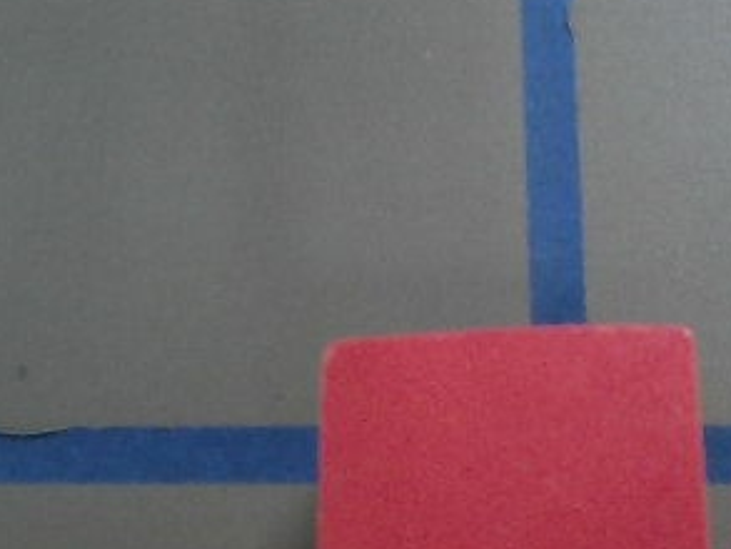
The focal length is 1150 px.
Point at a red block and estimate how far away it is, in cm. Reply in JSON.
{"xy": [512, 542], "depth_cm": 14.6}
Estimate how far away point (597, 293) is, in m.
0.206
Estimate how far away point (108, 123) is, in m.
0.221
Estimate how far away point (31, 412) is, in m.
0.206
